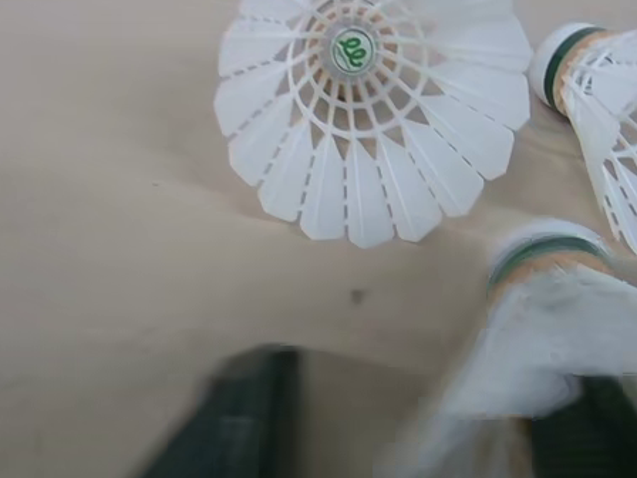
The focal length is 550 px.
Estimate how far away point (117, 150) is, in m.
0.134
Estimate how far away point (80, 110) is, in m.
0.140
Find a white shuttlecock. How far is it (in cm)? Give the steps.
Pixel: (373, 93)
Opposite edges: (215, 105), (528, 105)
Span in the image = 528 - 215 = 313 px
Physical span ≈ 7.5 cm
Depth = focal length · physical span / span in the image = 550 · 7.5 / 313 = 13.2 cm
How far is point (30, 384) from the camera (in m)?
0.094
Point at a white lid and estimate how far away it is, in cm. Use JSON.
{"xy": [543, 56], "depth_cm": 17.2}
